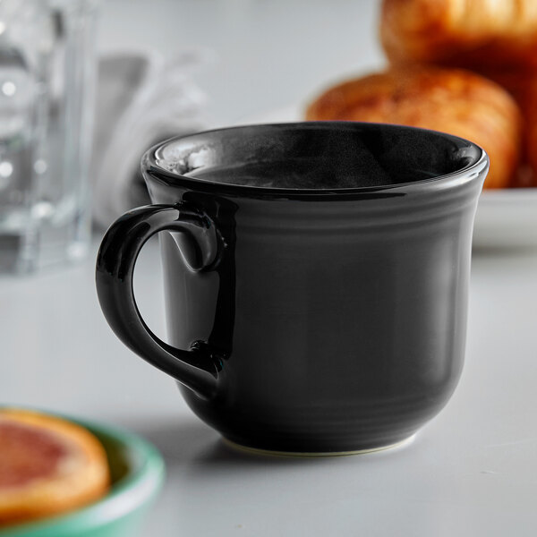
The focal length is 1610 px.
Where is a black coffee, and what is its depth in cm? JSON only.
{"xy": [302, 174], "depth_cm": 47.2}
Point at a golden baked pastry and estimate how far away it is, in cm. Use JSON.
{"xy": [432, 109], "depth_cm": 68.0}
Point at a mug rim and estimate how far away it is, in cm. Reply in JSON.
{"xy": [316, 193], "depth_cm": 40.3}
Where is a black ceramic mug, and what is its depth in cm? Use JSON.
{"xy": [306, 277], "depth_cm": 41.4}
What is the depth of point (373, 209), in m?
0.407
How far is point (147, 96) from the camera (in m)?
0.737
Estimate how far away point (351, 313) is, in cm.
41.6
